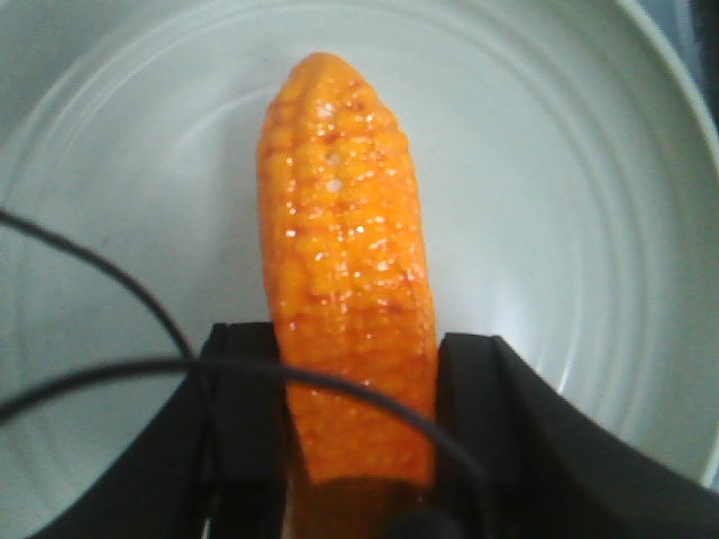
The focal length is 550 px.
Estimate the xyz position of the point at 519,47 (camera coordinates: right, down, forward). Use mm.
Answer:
(43, -53, 151)

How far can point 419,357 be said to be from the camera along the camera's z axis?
0.10 meters

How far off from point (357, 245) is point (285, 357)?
0.080 feet

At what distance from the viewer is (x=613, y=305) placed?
0.15m

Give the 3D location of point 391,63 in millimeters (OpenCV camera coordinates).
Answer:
(9, -50, 151)

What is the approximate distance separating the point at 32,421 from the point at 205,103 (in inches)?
3.52

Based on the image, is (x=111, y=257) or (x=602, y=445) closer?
(x=602, y=445)

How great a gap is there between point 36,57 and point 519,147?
12.4 centimetres

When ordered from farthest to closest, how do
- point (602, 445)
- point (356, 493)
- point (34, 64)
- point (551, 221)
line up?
1. point (551, 221)
2. point (34, 64)
3. point (356, 493)
4. point (602, 445)

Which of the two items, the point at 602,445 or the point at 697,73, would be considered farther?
the point at 697,73

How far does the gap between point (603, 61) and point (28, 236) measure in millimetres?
151

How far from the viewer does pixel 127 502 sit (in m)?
0.07

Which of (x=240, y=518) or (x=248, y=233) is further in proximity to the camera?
(x=248, y=233)

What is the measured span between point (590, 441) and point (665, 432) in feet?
0.27

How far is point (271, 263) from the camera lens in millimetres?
103

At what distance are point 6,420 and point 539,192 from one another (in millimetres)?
148

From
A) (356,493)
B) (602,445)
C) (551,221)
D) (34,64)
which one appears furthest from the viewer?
(551,221)

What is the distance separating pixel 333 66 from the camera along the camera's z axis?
11.1 centimetres

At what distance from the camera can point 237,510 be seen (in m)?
0.08

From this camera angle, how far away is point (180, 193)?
5.66 inches

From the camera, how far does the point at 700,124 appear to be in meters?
0.14

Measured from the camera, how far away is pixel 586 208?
0.15 m

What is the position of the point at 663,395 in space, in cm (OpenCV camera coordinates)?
(7.9, 4.0, 14.5)
